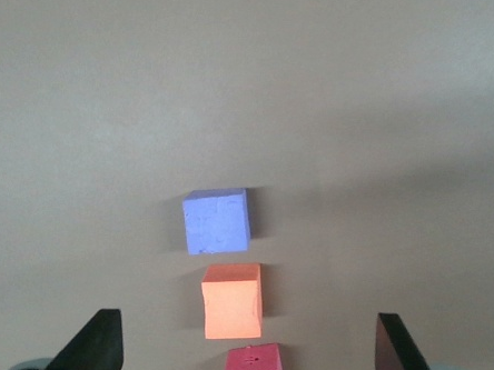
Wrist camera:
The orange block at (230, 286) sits 44.8 cm from the camera.
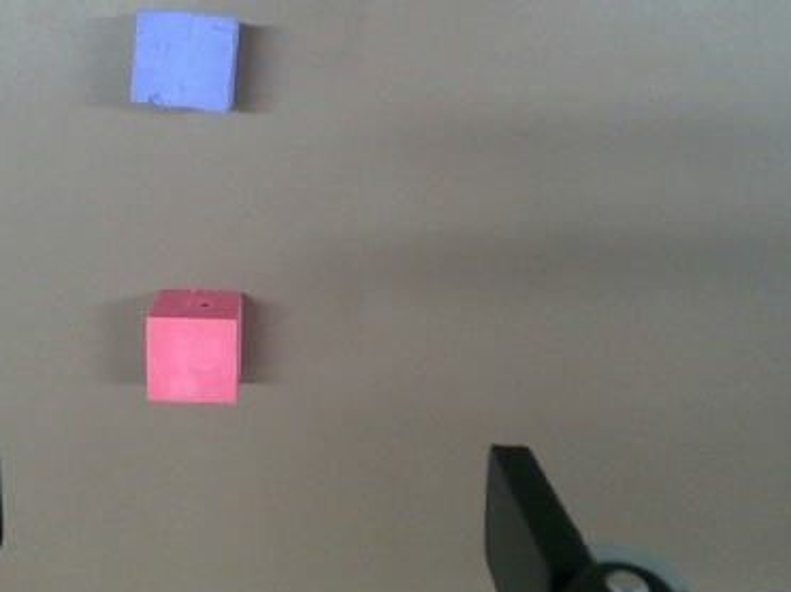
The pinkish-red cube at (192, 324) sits 54.4 cm from the camera.
